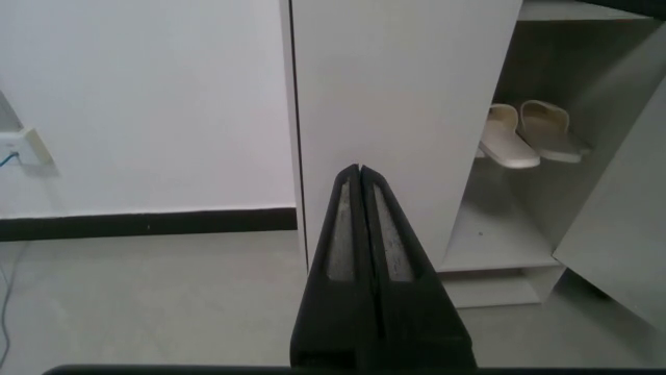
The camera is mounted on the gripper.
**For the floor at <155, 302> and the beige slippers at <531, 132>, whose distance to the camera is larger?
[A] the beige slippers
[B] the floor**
B

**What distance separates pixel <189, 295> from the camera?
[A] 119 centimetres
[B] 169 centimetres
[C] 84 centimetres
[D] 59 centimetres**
C

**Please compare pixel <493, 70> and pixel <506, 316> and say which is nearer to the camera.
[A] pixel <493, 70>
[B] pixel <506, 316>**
A

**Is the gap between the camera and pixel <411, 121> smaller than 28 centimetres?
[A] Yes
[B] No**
B

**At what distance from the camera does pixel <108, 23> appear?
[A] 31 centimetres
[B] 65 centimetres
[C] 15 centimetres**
B

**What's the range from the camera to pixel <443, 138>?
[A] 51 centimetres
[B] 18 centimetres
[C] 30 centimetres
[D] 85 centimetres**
A

